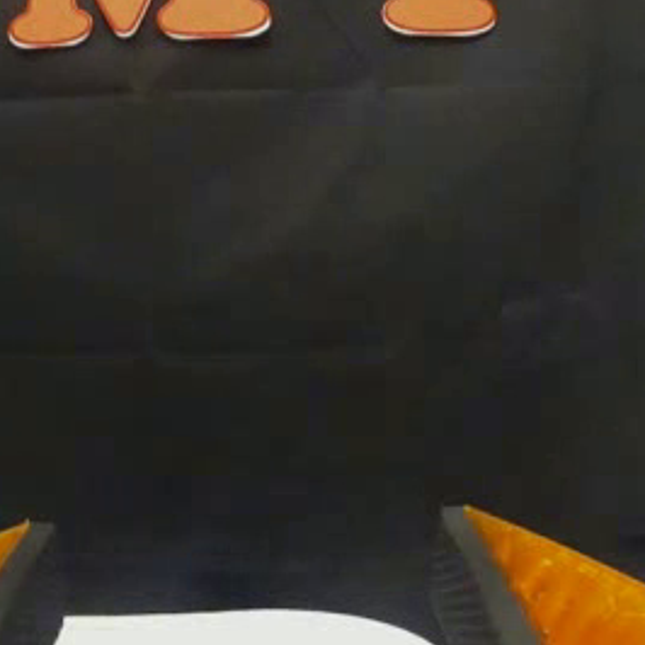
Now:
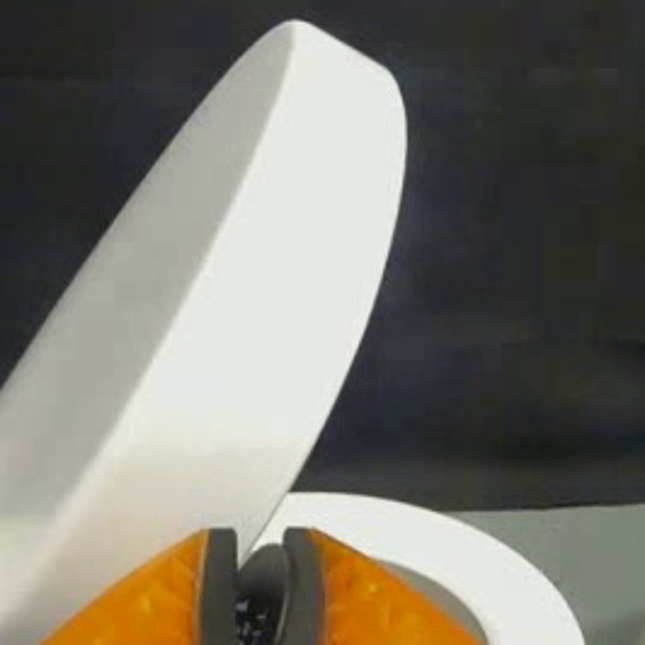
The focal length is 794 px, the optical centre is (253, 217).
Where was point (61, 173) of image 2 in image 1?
[98, 427]
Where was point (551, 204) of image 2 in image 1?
[540, 419]
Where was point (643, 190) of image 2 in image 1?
[629, 392]
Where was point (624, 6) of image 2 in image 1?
[575, 228]
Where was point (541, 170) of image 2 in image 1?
[524, 390]
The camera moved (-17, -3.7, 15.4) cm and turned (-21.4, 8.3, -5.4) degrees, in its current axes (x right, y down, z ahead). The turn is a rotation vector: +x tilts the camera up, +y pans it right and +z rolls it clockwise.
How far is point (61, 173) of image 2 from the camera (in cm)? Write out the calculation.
Match in image 1: (98, 427)
Lens distortion: too large to triangulate
Depth ~ 99.6 cm
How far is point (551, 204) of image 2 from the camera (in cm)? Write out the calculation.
Match in image 1: (540, 419)
Lens distortion: too large to triangulate
Depth ~ 105.7 cm
